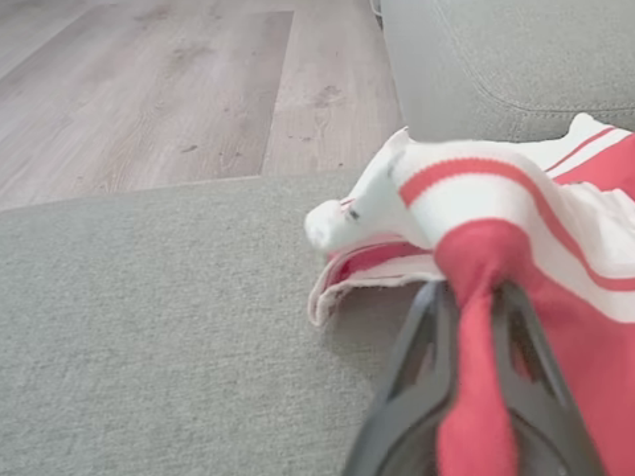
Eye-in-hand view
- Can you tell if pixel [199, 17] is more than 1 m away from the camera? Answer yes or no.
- yes
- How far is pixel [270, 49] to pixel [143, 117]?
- ~0.50 m
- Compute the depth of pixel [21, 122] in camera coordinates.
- ~1.57 m
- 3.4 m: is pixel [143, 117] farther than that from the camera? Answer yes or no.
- no
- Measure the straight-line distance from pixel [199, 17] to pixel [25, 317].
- ~2.09 m
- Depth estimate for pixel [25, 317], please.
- ~0.28 m
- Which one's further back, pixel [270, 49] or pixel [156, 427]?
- pixel [270, 49]
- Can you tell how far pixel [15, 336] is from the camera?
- ~0.27 m
